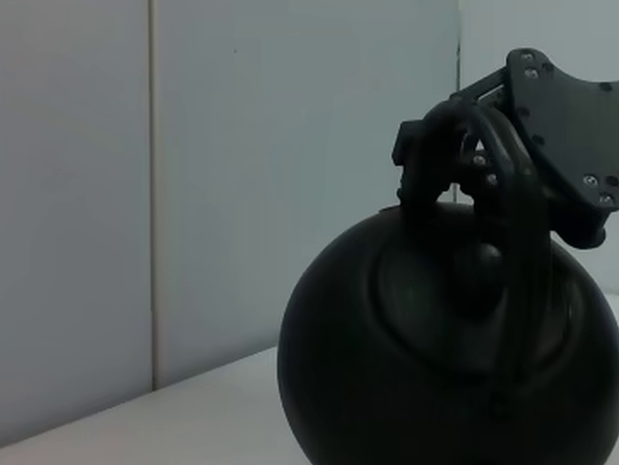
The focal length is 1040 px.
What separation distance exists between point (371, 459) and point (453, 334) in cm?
4.8

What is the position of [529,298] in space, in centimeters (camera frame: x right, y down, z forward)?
(6.9, 2.1, 32.7)

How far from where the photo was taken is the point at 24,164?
0.556 m

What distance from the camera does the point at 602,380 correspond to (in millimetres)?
349

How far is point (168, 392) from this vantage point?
65.6 cm

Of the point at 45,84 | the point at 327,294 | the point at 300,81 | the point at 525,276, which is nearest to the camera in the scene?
the point at 525,276

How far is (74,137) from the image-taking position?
0.581 meters

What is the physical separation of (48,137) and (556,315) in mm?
324

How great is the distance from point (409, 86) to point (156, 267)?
325mm

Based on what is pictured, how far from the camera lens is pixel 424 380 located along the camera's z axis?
33.7 cm

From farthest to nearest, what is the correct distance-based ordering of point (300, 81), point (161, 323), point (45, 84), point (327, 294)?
point (300, 81) > point (161, 323) > point (45, 84) > point (327, 294)

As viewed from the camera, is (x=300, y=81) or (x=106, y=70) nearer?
(x=106, y=70)

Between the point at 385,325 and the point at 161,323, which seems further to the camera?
the point at 161,323

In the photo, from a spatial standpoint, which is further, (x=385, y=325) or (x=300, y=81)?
(x=300, y=81)

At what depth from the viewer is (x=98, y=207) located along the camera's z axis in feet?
1.976

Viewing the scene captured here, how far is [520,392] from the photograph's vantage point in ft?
1.099

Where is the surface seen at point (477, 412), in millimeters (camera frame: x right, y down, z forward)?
(54, 57, 334)

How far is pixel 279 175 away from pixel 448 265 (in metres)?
0.395

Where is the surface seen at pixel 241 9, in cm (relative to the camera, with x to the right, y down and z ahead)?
(-4.5, -14.8, 68.3)

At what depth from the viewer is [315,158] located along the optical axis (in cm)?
77.4

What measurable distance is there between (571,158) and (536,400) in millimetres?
89

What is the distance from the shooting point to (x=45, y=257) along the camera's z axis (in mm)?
576

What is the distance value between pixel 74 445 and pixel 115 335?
0.078 m
